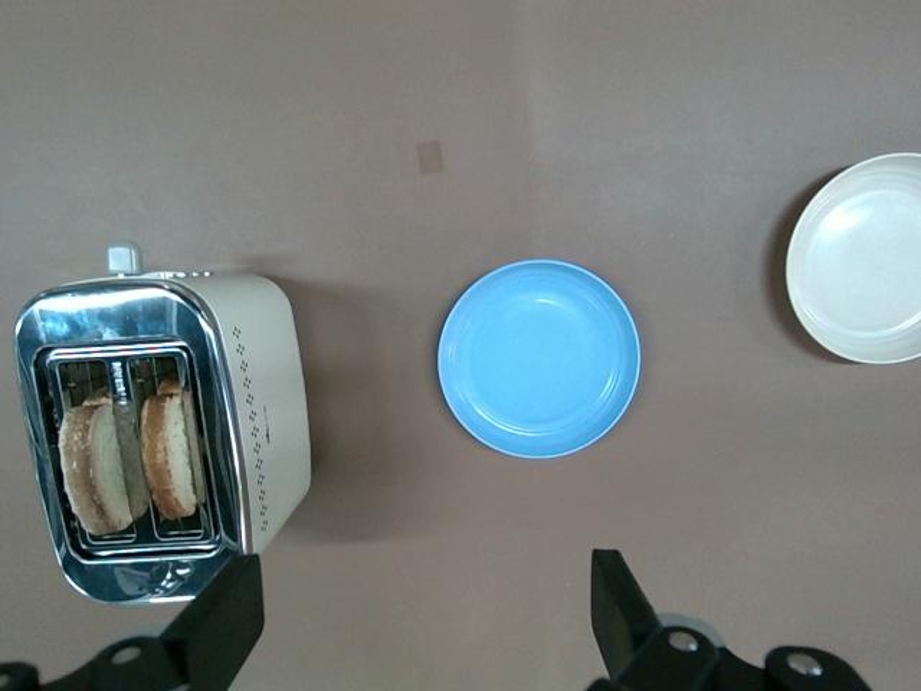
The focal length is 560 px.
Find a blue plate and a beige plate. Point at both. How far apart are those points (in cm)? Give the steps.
Blue plate: pixel (540, 356), depth ≈ 56.6 cm
Beige plate: pixel (862, 258), depth ≈ 53.5 cm
Offset across the image ≈ 32.3 cm
Depth offset = 56.6 - 53.5 = 3.1 cm
Straight-line distance = √(offset across the image² + depth offset²) = √(32.3² + 3.1²) = 32.4 cm
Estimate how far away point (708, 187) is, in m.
0.545
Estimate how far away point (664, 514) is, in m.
0.599
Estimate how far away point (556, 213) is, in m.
0.552
